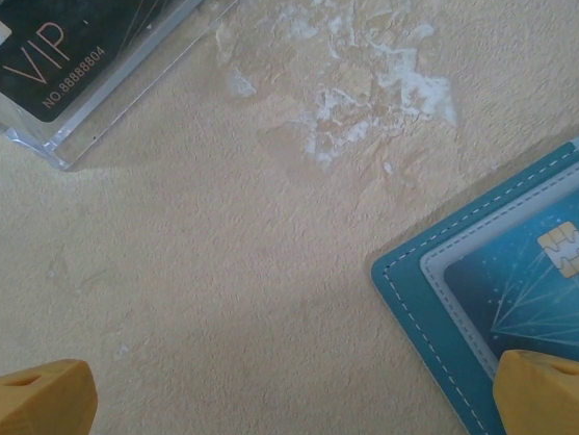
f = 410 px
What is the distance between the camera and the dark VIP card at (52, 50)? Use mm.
Somewhere near 114 millimetres.

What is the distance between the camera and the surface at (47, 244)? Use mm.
Somewhere near 133 millimetres.

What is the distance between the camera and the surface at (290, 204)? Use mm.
Somewhere near 116 millimetres.

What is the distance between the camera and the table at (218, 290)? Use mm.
Somewhere near 118 millimetres.

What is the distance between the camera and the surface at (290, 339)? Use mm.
Somewhere near 112 millimetres.

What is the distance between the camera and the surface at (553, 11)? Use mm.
Somewhere near 107 millimetres.

